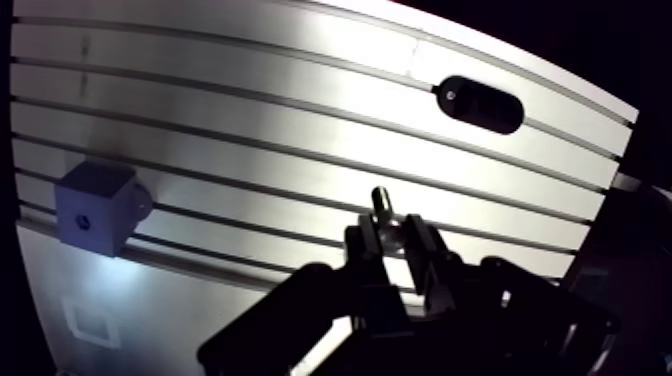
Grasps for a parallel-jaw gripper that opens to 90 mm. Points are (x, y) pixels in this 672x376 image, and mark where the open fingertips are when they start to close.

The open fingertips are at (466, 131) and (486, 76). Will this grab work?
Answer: Yes

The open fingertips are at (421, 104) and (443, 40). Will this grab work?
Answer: No

